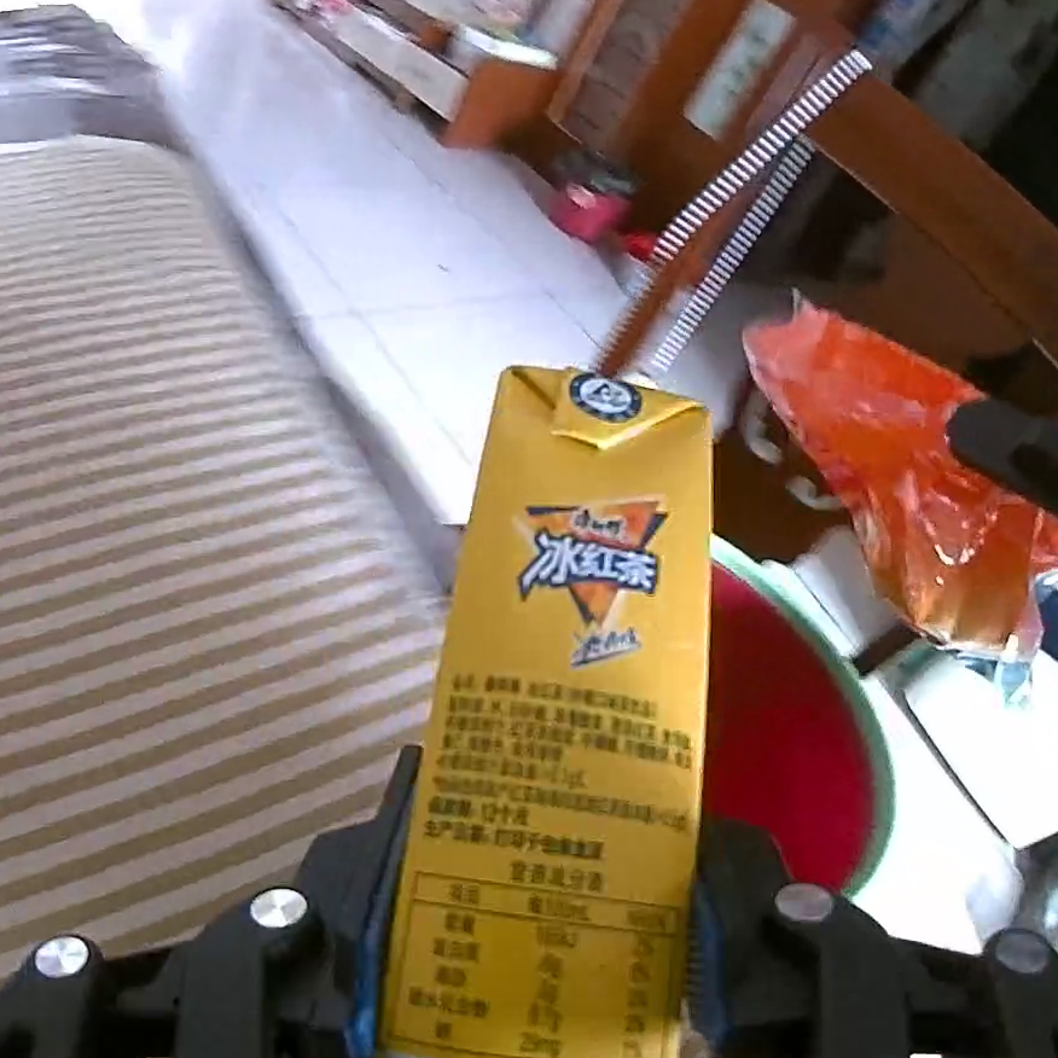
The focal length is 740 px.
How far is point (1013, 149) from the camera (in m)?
2.651
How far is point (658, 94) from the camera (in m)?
2.027
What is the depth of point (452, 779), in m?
0.088
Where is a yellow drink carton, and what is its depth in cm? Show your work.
Location: (567, 689)
Opposite edges: (411, 802), (699, 833)
Size in pixels = √((699 − 411)² + (833 − 802)²) = 290 px
Real size ≈ 3.6 cm
Distance from the camera = focal length × real size ÷ size in pixels = 740 × 3.6 ÷ 290 = 9.2 cm
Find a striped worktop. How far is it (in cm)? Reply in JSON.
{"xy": [7, 568], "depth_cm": 16.2}
